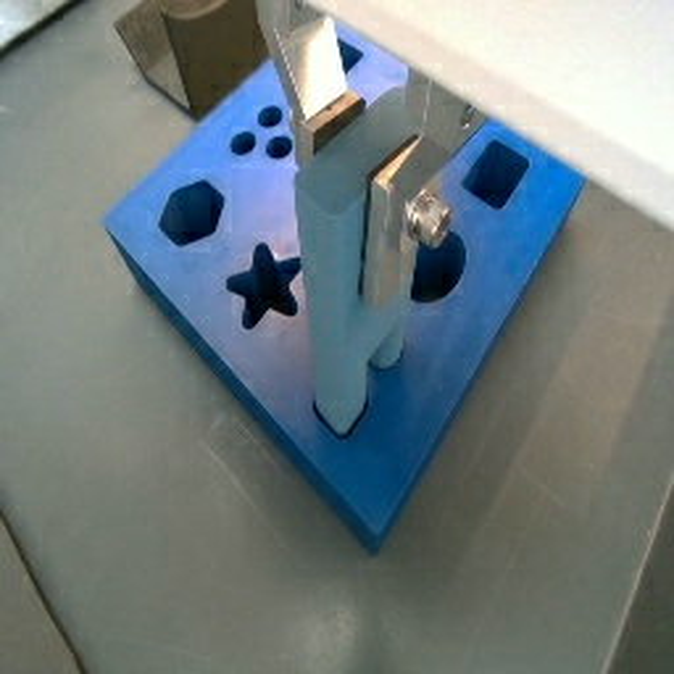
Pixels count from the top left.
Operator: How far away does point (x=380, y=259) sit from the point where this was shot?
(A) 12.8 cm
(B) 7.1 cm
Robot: (A)
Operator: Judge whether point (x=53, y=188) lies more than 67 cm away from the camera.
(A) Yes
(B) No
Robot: (B)
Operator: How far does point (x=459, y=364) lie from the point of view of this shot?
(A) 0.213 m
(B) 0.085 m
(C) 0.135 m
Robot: (A)
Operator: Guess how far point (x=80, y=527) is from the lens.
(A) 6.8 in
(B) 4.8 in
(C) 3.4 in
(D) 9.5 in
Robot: (D)
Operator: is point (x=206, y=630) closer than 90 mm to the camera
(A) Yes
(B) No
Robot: (B)
